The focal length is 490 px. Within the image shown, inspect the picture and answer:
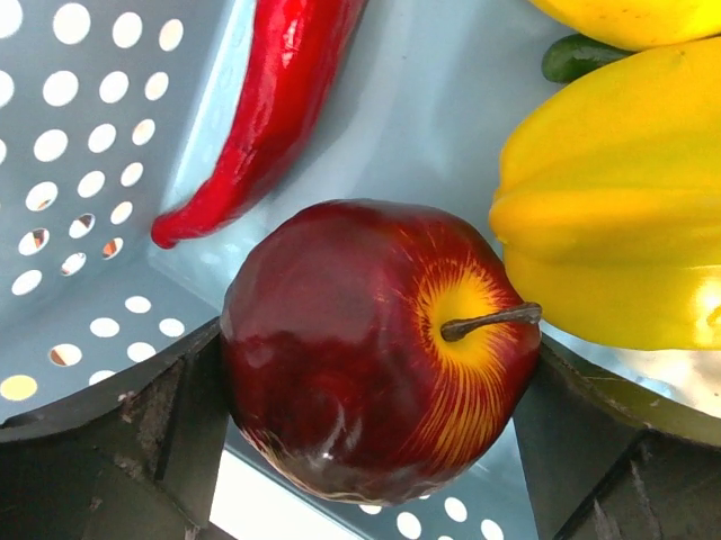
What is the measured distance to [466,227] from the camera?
0.363 feet

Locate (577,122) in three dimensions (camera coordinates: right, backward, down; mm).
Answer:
(43, -95, -29)

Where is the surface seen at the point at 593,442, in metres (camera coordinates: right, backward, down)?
(0.042, -0.086, 0.031)

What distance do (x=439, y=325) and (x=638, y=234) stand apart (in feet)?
0.130

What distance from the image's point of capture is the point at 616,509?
3.04 inches

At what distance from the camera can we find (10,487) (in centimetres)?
5.5

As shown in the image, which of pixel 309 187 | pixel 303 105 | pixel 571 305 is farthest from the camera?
pixel 309 187

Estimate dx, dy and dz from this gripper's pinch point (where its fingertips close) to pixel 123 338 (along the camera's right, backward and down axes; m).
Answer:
(-0.078, -0.005, 0.002)

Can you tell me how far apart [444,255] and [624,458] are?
0.048 meters

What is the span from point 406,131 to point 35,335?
0.402ft

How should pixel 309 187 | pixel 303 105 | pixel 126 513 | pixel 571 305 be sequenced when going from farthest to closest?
pixel 309 187, pixel 303 105, pixel 571 305, pixel 126 513

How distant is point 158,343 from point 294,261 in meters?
0.088

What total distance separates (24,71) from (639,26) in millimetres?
121

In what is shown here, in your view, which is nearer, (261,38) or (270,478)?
(261,38)

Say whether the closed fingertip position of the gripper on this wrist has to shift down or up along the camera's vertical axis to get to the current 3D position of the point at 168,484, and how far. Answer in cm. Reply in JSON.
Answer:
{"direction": "down", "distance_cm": 2.3}

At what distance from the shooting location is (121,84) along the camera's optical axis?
0.125 m

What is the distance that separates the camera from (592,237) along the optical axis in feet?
0.297

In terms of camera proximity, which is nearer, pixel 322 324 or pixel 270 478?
pixel 322 324

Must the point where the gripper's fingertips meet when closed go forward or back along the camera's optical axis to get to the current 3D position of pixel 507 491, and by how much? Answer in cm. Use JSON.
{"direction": "forward", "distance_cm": 3.3}

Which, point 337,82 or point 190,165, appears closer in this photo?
point 337,82

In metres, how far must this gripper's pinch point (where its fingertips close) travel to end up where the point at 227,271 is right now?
0.065

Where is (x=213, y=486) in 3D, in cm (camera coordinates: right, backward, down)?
(-3.7, -12.1, 5.4)

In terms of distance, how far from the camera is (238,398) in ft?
0.339

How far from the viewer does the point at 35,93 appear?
0.106 meters

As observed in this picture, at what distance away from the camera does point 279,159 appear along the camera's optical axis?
0.450 ft

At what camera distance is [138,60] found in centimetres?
12.5

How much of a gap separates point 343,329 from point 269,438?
0.095 ft
